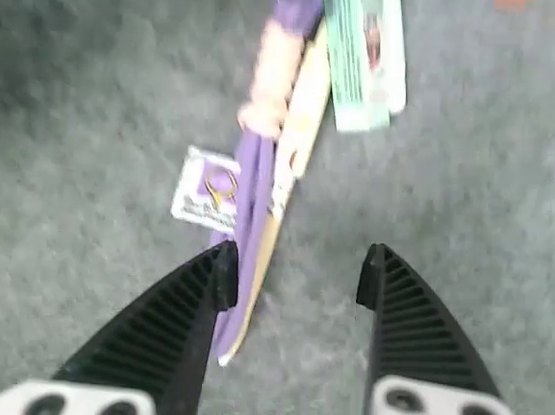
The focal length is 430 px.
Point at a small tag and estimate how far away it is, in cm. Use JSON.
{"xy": [204, 190], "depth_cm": 17.8}
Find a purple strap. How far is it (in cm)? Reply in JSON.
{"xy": [249, 194], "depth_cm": 17.4}
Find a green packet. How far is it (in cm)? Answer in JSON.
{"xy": [365, 39], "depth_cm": 15.3}
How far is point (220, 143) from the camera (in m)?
0.176
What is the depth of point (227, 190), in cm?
17.8
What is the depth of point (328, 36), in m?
0.164
